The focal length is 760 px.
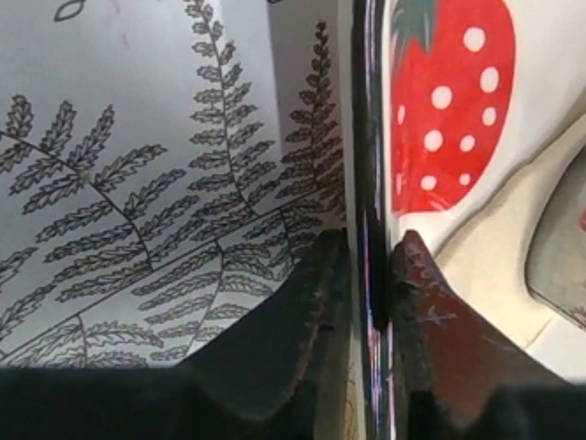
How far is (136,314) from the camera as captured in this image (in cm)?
13.1

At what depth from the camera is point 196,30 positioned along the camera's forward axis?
0.360 feet

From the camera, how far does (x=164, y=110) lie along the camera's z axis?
0.11 meters

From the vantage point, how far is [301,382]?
7.7 cm

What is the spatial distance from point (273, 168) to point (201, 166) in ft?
0.05

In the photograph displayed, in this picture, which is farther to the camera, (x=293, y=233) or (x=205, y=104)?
(x=293, y=233)

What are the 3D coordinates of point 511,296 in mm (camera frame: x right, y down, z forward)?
(56, 19, 190)

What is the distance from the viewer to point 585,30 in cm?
16.1

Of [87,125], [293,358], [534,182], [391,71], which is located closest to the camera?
[293,358]

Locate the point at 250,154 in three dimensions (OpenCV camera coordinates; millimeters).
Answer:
(-7, -11, 128)

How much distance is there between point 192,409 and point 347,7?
0.294 ft

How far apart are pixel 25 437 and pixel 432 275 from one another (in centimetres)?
8.5

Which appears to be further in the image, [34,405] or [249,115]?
[249,115]

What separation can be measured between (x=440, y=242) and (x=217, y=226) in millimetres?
57

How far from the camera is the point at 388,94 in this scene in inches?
5.15

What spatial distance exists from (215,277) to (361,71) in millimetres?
46

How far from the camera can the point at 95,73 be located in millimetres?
104

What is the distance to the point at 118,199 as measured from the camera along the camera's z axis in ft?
0.39

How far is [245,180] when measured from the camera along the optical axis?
0.426 feet

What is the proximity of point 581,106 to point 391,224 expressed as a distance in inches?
2.61

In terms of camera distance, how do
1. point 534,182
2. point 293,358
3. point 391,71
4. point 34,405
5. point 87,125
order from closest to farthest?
point 34,405 → point 293,358 → point 87,125 → point 391,71 → point 534,182

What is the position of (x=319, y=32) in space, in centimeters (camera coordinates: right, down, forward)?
(0.4, -3.1, 12.3)

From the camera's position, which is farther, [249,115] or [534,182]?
[534,182]
